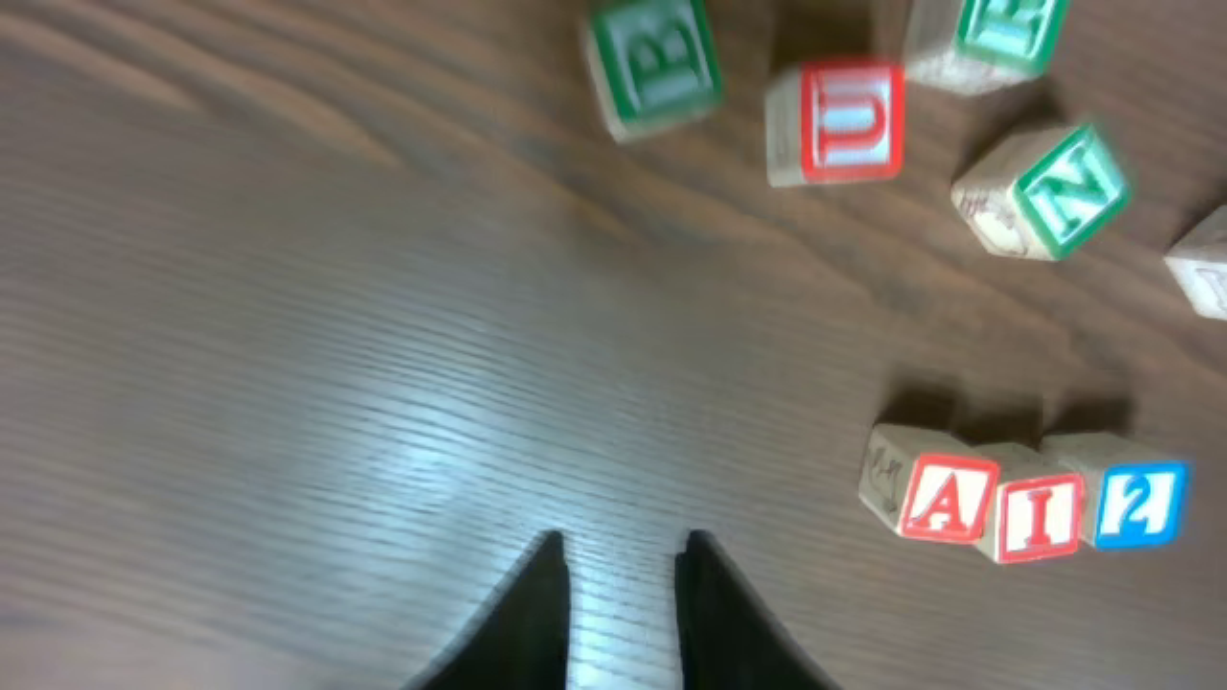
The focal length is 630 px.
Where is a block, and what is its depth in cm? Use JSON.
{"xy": [1041, 194], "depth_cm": 18.2}
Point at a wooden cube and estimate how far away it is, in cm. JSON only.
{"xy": [1032, 526], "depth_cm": 20.7}
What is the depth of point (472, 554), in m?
0.22
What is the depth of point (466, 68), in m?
0.19
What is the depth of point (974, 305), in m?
0.22
